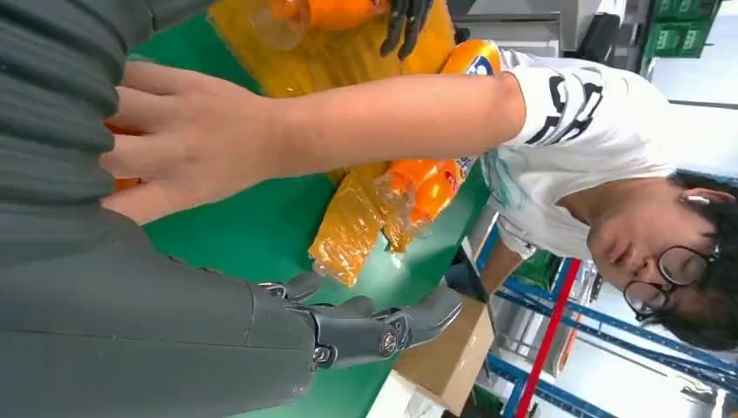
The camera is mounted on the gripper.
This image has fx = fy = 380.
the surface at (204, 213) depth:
0.35 m.
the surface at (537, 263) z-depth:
2.26 m.
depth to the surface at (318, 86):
0.41 m.
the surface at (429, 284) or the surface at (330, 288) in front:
The surface at (330, 288).
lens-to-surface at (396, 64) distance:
0.51 m.
